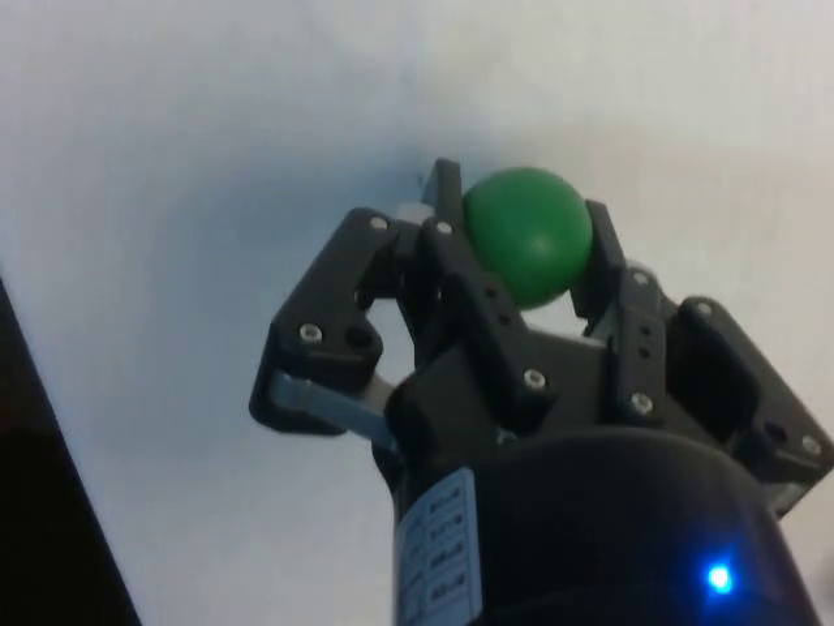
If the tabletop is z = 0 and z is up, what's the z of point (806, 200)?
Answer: approx. 0.0 cm
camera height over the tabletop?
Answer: approx. 26.4 cm
